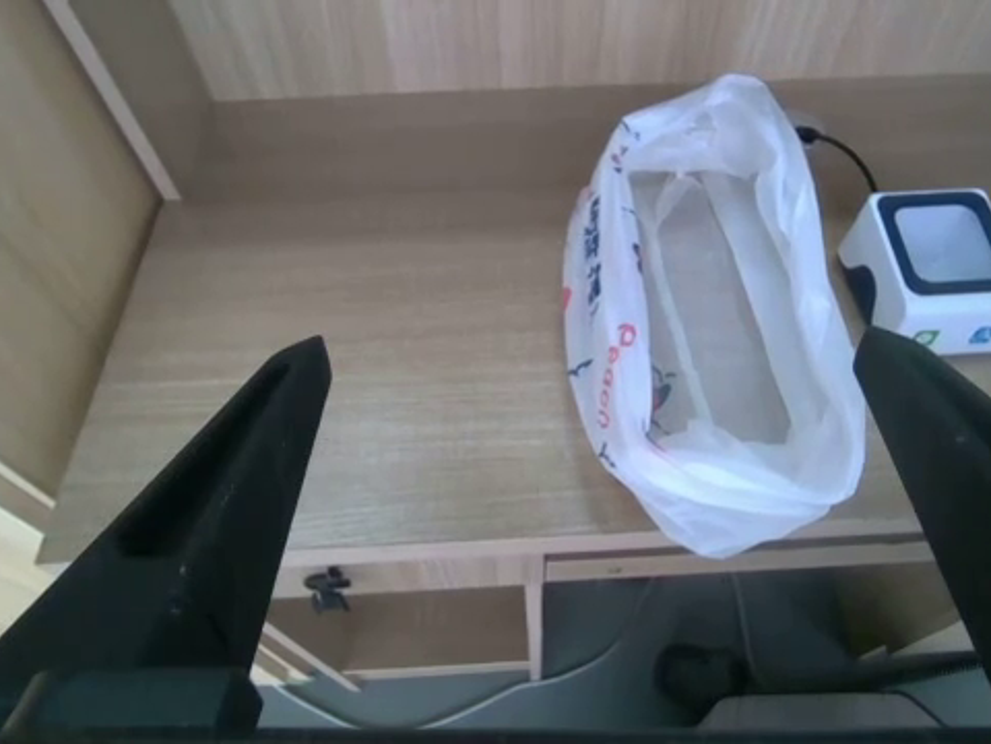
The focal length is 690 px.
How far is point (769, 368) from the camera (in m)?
0.50
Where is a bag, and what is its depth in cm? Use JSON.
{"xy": [717, 391], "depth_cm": 49.2}
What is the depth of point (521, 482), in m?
0.45
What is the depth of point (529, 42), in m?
0.65
